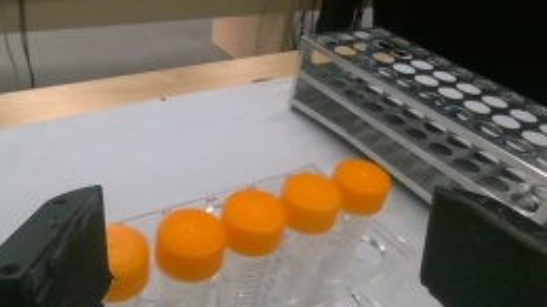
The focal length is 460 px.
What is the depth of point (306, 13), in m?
1.765
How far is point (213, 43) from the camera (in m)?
2.398
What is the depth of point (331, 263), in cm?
19.4
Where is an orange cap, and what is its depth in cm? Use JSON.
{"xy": [190, 232], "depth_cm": 13.3}
